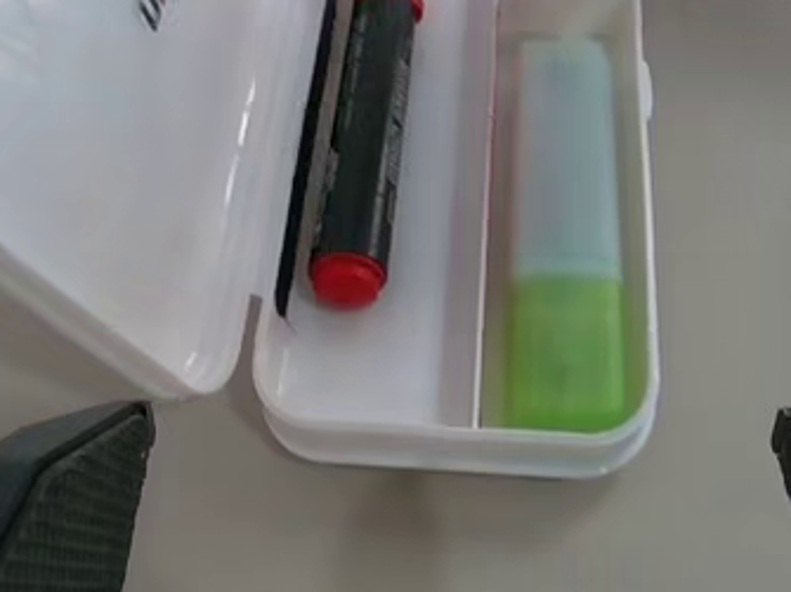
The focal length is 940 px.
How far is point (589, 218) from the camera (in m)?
0.234
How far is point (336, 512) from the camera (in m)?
0.220
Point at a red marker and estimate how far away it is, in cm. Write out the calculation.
Location: (364, 109)
Edges: (336, 112), (404, 122)
Apparent size = √((404 − 336)² + (122 − 112)²) = 69 px
True size ≈ 1.7 cm
Distance from the camera = focal length × true size ÷ apparent size = 940 × 1.7 ÷ 69 = 23.2 cm
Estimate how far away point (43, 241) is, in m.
0.158
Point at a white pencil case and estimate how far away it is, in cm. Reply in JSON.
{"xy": [452, 432], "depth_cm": 20.0}
